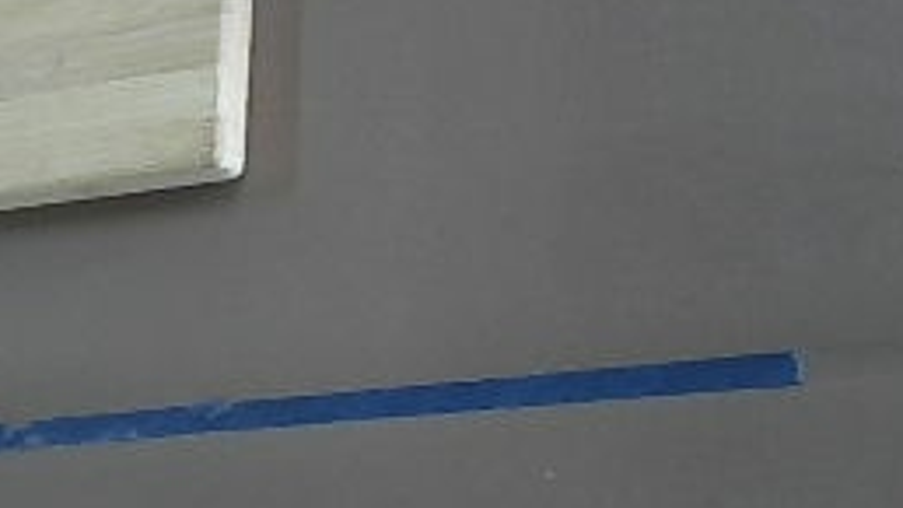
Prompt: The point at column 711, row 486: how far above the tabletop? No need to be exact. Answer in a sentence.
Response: Relative to the tabletop, the height of the point at column 711, row 486 is 0 cm.

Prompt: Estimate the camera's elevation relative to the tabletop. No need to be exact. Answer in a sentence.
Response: The lens's height over the tabletop is 45 cm.

